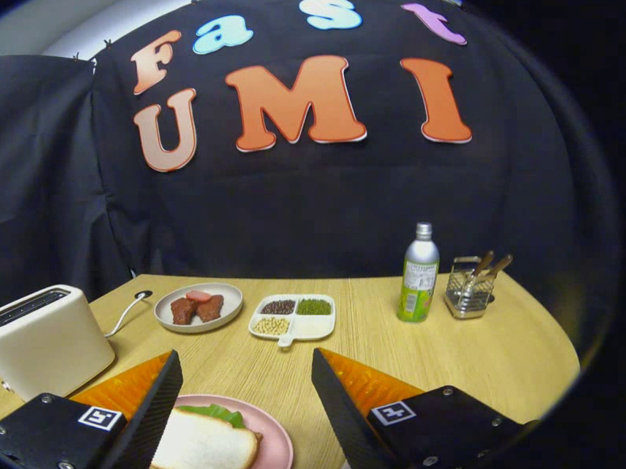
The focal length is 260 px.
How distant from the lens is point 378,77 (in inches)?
22.35

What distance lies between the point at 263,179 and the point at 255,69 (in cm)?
40.0

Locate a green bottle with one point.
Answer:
(418, 273)

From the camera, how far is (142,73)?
2.189ft

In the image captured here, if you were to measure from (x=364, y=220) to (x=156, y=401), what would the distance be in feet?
2.173

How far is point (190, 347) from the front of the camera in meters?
0.360

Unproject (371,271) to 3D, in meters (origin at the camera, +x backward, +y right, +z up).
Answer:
(-0.724, 0.169, -0.116)

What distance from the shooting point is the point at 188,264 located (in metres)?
0.896

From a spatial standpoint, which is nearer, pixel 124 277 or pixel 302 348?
pixel 302 348

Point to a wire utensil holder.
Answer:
(469, 288)

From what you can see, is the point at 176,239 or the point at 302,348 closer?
the point at 302,348

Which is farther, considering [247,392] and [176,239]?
[176,239]

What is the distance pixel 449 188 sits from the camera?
619mm

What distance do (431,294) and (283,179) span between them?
0.507 meters

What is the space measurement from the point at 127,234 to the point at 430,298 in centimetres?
109.4

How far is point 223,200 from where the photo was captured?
0.773m

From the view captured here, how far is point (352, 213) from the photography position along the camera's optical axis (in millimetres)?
693

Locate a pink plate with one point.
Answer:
(273,452)

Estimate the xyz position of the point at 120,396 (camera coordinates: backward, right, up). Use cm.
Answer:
(-6.3, -7.3, -7.7)

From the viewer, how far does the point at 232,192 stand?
0.757 meters

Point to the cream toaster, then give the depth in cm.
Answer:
(43, 340), 16.1 cm
